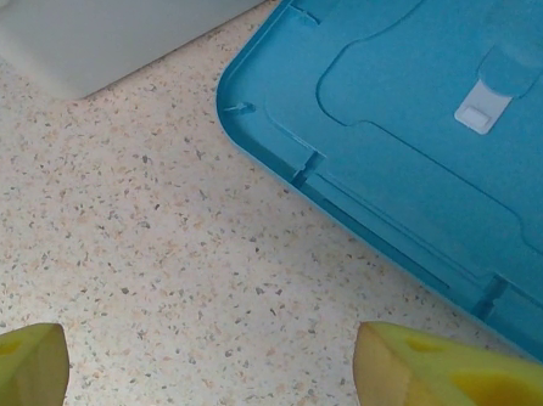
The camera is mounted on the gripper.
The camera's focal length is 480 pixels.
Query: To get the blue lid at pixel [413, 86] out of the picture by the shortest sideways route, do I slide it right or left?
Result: Right
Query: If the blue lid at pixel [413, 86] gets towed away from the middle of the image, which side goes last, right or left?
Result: Left
